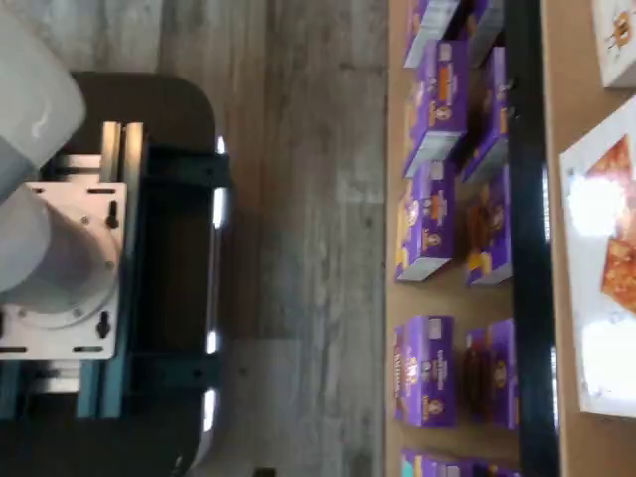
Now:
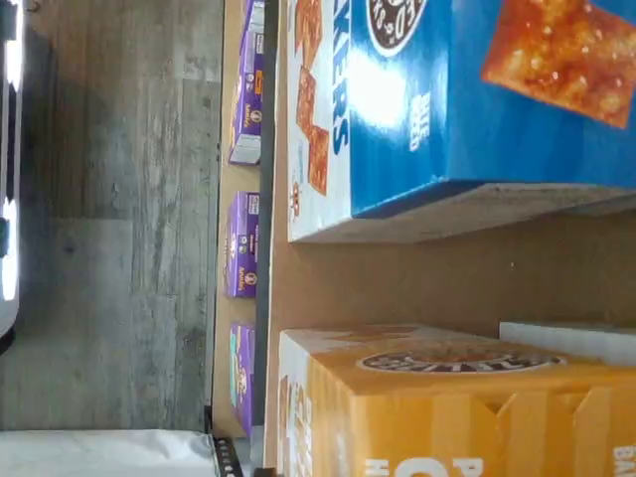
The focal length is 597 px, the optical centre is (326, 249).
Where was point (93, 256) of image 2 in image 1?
[264, 377]
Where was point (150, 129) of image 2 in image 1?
[316, 252]
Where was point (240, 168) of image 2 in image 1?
[409, 286]
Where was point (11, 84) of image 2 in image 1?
[214, 225]
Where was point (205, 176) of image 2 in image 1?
[367, 293]
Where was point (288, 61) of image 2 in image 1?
[572, 221]
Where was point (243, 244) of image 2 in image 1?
[427, 371]
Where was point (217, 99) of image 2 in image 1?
[378, 219]
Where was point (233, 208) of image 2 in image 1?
[409, 331]
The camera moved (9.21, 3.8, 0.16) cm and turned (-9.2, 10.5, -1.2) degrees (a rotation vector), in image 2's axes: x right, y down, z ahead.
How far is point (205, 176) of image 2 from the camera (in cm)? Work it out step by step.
Match in image 1: (367, 293)
Lens distortion: small
Corrected for the turn = (367, 293) rotated by (9.2, -10.5, 1.2) degrees = (257, 196)
Disparity in x = 257 − 205 = 52 px
Pixels from centre = 257 − 326 = -69 px
Depth = (focal length × move right − pixels from centre × move ahead) ÷ disparity = (597 × 9.21 − (-69) × 0.16) ÷ 52 = (5498.37 − (-11.04)) ÷ 52 = 5509.41 ÷ 52 = 106.0 cm
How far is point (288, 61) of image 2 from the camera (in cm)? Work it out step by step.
Match in image 1: (572, 221)
Lens distortion: small
Corrected for the turn = (572, 221) rotated by (9.2, -10.5, 1.2) degrees = (456, 131)
Disparity in x = 456 − 288 = 168 px
Pixels from centre = 456 − 326 = 130 px
Depth = (focal length × move right − pixels from centre × move ahead) ÷ disparity = (597 × 9.21 − 130 × 0.16) ÷ 168 = (5498.37 − 20.8) ÷ 168 = 5477.57 ÷ 168 = 32.6 cm
